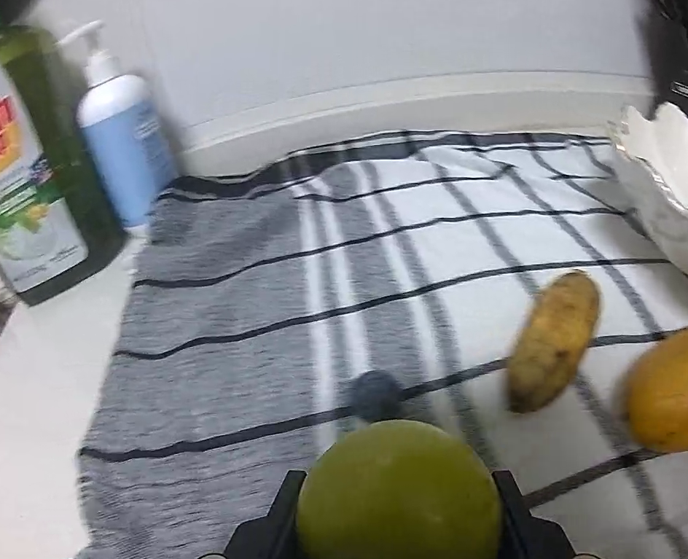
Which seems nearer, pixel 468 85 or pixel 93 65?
pixel 93 65

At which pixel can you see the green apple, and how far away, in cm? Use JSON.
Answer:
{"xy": [399, 522], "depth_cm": 7.5}

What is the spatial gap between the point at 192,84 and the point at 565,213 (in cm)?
32.7

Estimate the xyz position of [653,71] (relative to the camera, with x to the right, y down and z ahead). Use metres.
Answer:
(0.359, -0.280, 0.413)

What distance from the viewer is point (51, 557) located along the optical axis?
0.142 meters

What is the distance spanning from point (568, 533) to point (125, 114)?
0.365 m

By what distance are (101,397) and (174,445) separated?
0.057 metres

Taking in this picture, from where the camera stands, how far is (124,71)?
341mm

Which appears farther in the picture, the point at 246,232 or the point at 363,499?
the point at 246,232

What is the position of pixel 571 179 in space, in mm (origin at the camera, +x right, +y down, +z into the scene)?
(176, -87, 320)

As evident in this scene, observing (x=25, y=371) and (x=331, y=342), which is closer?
(x=331, y=342)

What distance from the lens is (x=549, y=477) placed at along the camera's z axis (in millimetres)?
138

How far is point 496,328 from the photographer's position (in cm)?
20.3

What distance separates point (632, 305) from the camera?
0.658ft

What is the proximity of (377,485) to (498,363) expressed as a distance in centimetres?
12.3

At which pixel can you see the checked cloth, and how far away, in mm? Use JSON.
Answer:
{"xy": [229, 339], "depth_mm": 226}

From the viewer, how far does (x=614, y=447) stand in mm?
140

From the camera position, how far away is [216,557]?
0.072 metres

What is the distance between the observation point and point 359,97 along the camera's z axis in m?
0.398
